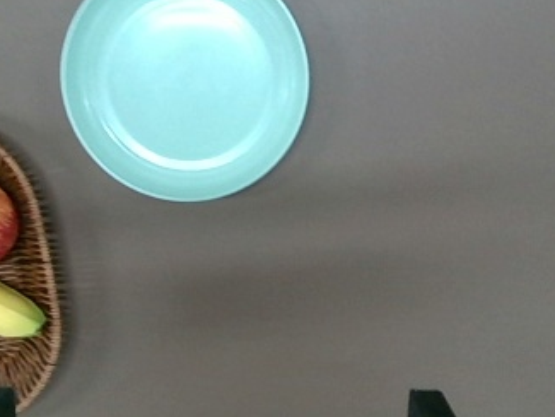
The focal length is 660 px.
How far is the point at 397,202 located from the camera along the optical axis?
0.565 m

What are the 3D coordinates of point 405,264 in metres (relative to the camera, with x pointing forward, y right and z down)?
(0.577, 0.109, 0.047)

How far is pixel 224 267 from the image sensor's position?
1.897 feet

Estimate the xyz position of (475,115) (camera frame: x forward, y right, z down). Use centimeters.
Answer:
(54.8, 16.4, -7.8)

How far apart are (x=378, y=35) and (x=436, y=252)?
190mm

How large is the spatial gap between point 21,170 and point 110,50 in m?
0.121

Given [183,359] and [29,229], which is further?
[183,359]

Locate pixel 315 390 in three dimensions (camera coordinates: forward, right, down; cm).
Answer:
(60.3, 3.3, 16.0)

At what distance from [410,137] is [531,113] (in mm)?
101

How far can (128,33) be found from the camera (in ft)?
1.730

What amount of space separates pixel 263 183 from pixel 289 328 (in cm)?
13.1

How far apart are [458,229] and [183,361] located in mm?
266

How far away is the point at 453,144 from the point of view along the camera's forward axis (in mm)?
554

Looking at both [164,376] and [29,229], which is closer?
[29,229]

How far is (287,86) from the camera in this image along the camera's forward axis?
53.3 centimetres

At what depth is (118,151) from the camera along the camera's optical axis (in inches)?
21.40

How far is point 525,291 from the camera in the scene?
58.2 centimetres

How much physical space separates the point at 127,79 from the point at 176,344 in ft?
0.773

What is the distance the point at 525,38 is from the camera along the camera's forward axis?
0.534 metres

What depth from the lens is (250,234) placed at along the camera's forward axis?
57.2cm
